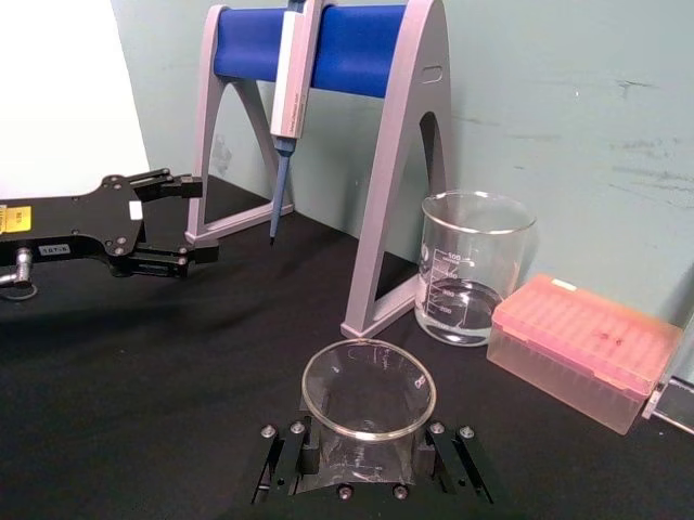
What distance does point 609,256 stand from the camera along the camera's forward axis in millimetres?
360

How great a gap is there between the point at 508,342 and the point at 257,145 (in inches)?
19.52

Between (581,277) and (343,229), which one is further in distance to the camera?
(343,229)

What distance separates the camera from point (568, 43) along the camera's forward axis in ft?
1.075

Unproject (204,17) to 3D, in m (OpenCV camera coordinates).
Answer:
(-0.216, -0.376, 0.655)

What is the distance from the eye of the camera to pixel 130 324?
15.92 inches

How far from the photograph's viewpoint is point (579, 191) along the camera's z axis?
1.181 ft

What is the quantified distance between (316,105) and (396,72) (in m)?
0.252

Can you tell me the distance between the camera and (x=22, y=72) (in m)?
0.799

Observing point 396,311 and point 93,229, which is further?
point 396,311

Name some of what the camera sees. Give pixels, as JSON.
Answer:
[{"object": "flask", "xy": [368, 417]}]

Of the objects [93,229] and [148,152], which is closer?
[93,229]

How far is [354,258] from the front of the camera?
53.0 cm

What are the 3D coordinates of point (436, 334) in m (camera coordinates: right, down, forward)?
(0.084, 0.067, 0.388)

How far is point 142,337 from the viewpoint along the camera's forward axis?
0.389 metres

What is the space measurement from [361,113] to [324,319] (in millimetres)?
249

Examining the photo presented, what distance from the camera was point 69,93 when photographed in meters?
0.864

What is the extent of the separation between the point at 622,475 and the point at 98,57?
107.4cm
